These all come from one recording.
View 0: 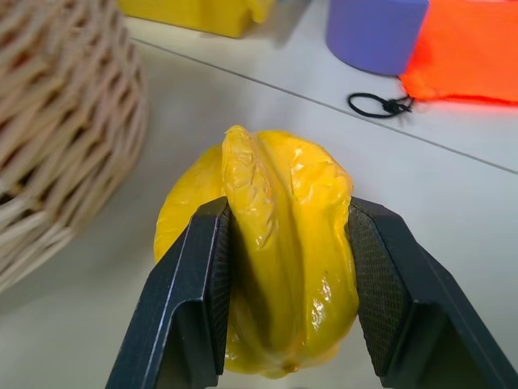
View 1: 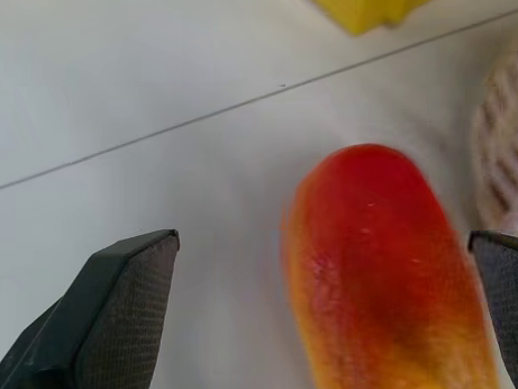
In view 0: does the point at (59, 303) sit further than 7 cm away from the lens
Yes.

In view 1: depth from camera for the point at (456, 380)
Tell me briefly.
It's 10.5 cm away.

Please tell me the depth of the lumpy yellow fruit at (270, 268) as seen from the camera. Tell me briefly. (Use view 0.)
7.6 cm, roughly.

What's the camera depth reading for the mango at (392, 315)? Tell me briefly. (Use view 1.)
Roughly 11.3 cm.

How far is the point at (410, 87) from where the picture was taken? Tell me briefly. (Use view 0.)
21.5 cm, roughly.

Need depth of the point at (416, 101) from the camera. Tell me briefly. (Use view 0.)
21.0 cm from the camera.

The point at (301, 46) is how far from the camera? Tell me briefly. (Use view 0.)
Somewhere near 24.8 cm.

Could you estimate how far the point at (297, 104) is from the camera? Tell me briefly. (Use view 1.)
That's 21.8 cm.

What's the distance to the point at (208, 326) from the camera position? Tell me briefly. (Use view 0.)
Roughly 6.2 cm.

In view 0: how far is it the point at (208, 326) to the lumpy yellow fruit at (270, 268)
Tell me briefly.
Estimated: 2.1 cm.

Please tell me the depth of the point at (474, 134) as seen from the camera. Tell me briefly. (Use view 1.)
It's 18.7 cm away.

